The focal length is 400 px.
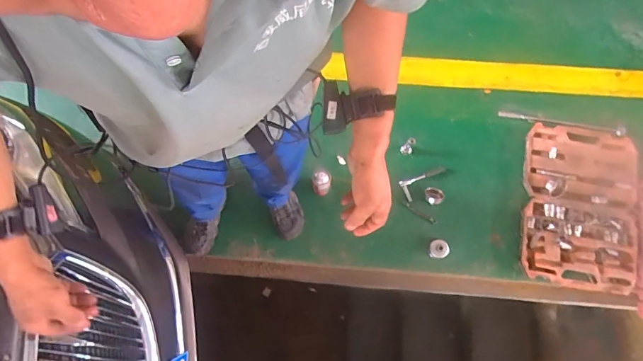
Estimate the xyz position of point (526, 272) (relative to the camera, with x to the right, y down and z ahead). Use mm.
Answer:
(719, 324, 1418)

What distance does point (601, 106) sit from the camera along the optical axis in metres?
1.621

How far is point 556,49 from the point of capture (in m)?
1.652

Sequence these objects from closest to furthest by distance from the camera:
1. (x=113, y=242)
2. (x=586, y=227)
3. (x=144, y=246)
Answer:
(x=113, y=242)
(x=144, y=246)
(x=586, y=227)

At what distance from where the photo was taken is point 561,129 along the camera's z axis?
151.5 centimetres

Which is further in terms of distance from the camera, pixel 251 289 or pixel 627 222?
pixel 251 289

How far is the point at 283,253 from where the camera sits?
1.439 metres

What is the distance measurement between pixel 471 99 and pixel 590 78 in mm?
507

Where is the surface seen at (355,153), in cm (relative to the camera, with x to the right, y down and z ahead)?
(4.8, -3.7, 56.0)

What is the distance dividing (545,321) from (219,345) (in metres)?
1.696

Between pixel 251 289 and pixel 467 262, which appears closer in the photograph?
pixel 467 262

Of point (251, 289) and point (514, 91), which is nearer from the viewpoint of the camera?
point (514, 91)

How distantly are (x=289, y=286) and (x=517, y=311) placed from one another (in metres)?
1.356

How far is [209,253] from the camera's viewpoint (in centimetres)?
147.0

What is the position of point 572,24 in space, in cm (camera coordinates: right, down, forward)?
(102.4, -63.7, 165.0)

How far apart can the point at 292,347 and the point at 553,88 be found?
1927 mm

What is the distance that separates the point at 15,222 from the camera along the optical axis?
0.501 meters

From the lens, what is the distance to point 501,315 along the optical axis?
1962 millimetres

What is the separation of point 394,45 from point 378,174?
16.6 cm

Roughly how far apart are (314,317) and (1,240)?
2206mm

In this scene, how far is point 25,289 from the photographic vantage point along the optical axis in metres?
0.502

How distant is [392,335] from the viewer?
7.612ft

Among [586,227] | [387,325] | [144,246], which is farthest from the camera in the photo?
[387,325]
